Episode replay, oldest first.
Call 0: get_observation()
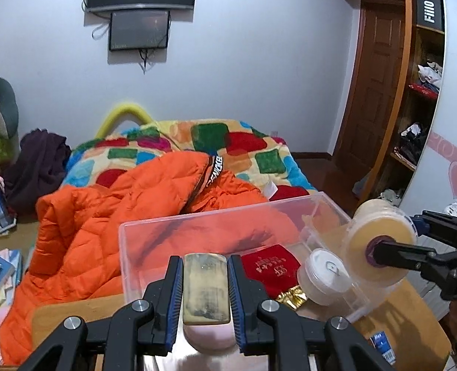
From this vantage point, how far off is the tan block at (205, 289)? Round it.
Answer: The image puts the tan block at (205, 289) at a depth of 11 cm.
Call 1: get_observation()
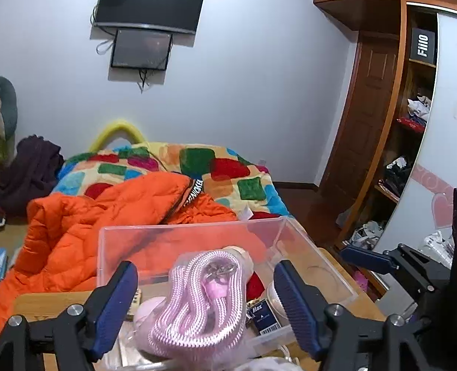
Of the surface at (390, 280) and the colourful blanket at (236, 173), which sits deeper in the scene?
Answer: For the surface at (390, 280) versus the colourful blanket at (236, 173), the deeper object is the surface at (390, 280).
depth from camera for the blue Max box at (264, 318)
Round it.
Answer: The depth of the blue Max box at (264, 318) is 22 cm.
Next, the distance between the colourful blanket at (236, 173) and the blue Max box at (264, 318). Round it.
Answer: In the real scene, the colourful blanket at (236, 173) and the blue Max box at (264, 318) are separated by 72 cm, point to point.
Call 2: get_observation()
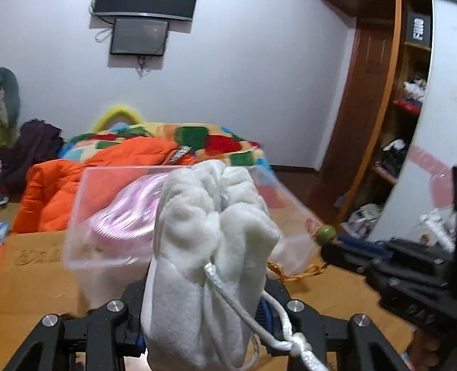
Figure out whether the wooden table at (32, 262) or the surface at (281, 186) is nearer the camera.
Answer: Of the surface at (281, 186) and the wooden table at (32, 262), the camera is closer to the wooden table at (32, 262).
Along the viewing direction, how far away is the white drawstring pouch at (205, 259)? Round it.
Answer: From the look of it, the white drawstring pouch at (205, 259) is 6 cm from the camera.
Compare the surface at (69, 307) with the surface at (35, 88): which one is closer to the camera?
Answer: From the camera's viewpoint, the closer of the surface at (69, 307) and the surface at (35, 88) is the surface at (69, 307).
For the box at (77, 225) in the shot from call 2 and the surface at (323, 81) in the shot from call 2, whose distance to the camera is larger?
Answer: Comparing how far the box at (77, 225) in the shot from call 2 and the surface at (323, 81) in the shot from call 2 are from the camera, the farther is the surface at (323, 81) in the shot from call 2.
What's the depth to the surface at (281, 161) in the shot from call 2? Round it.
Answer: From where the picture was taken, the surface at (281, 161) in the shot from call 2 is about 249 cm away.
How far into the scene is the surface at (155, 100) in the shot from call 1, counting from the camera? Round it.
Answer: The surface at (155, 100) in the shot from call 1 lies at roughly 158 cm from the camera.
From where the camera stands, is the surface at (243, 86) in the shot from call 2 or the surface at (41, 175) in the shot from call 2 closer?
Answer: Of the surface at (243, 86) in the shot from call 2 and the surface at (41, 175) in the shot from call 2, nearest the camera position is the surface at (41, 175) in the shot from call 2.
